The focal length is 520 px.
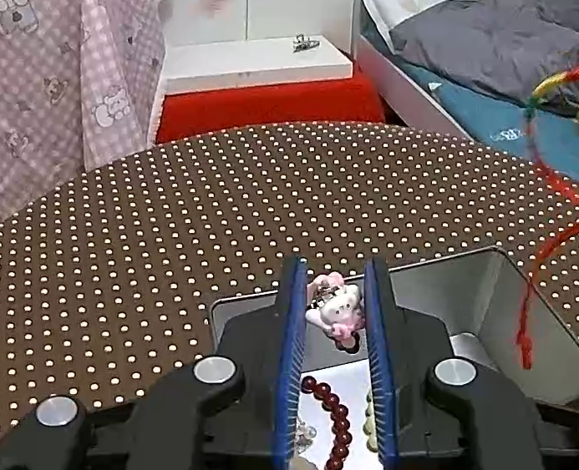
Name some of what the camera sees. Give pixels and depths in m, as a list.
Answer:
- small white-and-pink cat charm (337, 312): 0.124 m
- metal tin (550, 331): 0.204 m

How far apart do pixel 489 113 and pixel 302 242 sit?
928mm

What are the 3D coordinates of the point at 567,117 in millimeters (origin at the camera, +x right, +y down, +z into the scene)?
(666, -265, 1088)

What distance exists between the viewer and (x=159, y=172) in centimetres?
40.6

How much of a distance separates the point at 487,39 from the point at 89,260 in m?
1.263

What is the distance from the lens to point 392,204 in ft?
1.234

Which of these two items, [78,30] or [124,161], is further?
[78,30]

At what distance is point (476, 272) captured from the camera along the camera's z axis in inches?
9.52

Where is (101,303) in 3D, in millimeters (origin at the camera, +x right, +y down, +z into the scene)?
(-113, 44, 297)

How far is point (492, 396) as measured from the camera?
0.074m

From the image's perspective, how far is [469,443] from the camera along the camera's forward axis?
0.068 metres

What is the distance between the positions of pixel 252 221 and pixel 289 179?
0.059m

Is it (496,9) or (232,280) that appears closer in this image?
(232,280)

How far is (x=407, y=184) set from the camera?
0.397 m

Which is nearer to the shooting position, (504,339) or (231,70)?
(504,339)

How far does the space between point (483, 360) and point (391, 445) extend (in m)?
0.204

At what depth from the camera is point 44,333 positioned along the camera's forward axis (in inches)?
10.77

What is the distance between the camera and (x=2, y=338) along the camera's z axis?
267 millimetres
